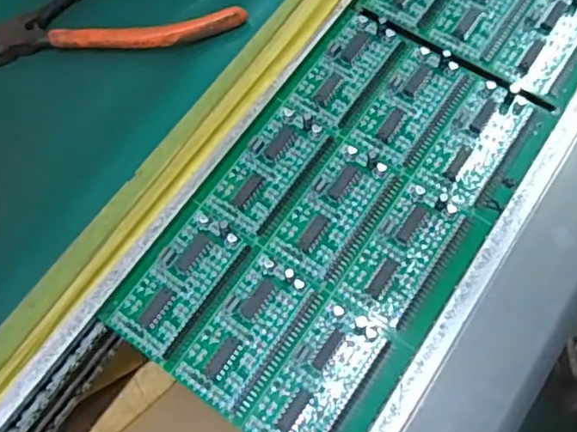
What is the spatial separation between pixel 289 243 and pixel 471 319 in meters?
0.087

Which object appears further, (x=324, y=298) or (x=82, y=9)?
(x=82, y=9)

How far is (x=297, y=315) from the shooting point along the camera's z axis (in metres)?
0.280

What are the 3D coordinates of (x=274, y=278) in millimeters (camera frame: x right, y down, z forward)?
(-6, 29, 285)

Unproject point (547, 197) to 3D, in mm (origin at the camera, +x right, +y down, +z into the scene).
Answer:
(118, -9, 282)

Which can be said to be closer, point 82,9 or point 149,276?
point 149,276

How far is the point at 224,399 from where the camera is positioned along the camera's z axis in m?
0.267

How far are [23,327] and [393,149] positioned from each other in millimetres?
190

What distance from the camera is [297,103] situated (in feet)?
1.038

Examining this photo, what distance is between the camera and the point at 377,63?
324 mm

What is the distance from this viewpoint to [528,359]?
0.255 meters

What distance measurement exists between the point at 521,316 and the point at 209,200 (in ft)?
0.492

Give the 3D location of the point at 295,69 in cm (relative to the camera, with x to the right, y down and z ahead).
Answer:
(0.4, -7.8, 32.1)

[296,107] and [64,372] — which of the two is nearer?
[64,372]

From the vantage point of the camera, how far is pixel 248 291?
0.283 m

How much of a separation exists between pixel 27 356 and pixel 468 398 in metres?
0.186

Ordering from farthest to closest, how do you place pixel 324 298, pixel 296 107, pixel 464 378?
pixel 296 107
pixel 324 298
pixel 464 378

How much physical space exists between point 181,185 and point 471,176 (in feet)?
0.462

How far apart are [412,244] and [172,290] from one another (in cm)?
11.3

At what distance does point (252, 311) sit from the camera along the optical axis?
28.0cm

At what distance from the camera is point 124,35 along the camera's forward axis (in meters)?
0.320

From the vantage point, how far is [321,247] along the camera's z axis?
0.290 m

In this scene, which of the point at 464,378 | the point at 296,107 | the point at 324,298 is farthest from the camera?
the point at 296,107
